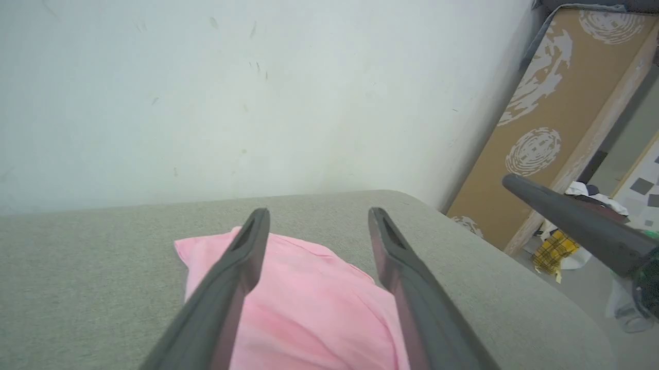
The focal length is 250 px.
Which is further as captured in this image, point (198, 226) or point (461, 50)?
point (461, 50)

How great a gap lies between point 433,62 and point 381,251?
0.613 m

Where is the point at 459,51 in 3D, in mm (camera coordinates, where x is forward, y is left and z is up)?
(596, -317, 309)

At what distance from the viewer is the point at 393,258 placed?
7.4 cm

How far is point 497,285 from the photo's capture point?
0.341 m

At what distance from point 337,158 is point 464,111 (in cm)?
44.9

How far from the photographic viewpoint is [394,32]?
47.2cm

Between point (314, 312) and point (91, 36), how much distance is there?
1.282ft

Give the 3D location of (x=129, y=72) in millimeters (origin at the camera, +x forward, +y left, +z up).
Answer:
(312, 250, 137)

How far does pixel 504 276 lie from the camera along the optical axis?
1.193 ft

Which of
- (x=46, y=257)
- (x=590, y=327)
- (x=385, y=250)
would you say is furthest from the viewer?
(x=590, y=327)

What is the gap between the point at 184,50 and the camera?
0.328 meters

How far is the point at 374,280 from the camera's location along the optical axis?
0.290 metres

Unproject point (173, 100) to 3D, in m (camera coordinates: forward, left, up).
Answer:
(0.353, 0.216, 0.112)

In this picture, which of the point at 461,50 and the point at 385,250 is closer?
the point at 385,250

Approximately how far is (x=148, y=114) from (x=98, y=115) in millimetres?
57

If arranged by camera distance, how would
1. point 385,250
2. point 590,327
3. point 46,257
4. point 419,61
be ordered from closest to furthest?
1. point 385,250
2. point 46,257
3. point 590,327
4. point 419,61

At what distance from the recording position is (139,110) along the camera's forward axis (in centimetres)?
33.9

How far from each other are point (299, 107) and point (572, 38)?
744 mm

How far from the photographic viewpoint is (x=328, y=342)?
213mm

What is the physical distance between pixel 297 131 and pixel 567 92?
725 millimetres

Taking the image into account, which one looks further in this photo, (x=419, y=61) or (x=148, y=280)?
(x=419, y=61)

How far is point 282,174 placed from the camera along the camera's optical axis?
20.37 inches
